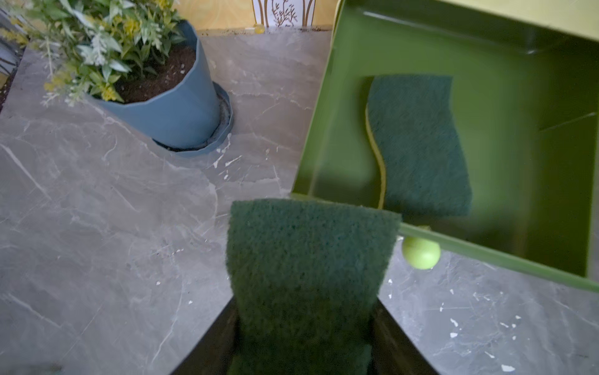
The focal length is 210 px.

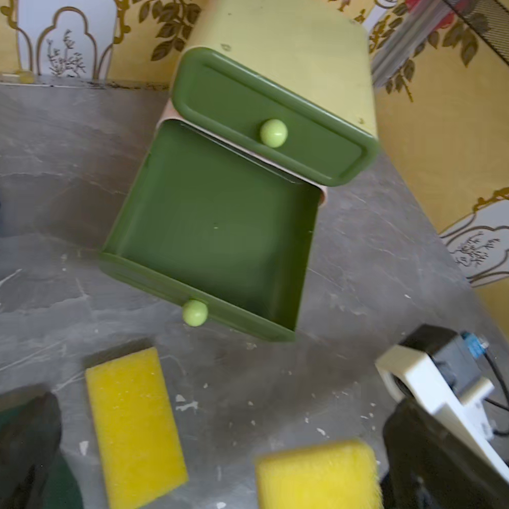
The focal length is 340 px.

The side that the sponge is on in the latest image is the left.
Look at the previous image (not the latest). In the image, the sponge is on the right.
